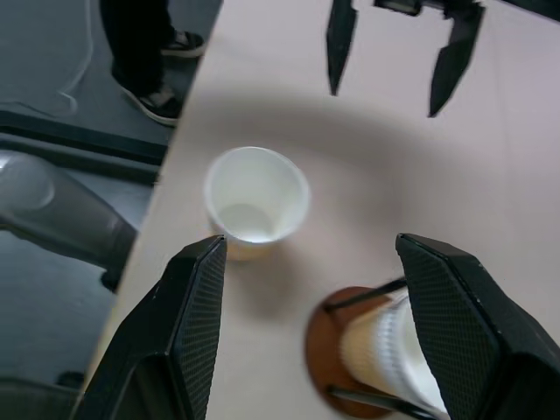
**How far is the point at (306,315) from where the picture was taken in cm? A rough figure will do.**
The camera is 30 centimeters from the point at (306,315).

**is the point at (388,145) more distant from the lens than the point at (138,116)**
no

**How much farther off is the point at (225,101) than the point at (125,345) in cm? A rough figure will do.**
by 30 centimeters

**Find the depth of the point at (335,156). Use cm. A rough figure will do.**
Roughly 37 centimeters.

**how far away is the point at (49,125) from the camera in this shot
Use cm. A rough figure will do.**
107 centimeters.

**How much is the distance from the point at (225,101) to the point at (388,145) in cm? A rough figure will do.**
I get 19 centimeters.

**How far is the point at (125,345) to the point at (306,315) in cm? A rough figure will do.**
Around 25 centimeters, point to point.

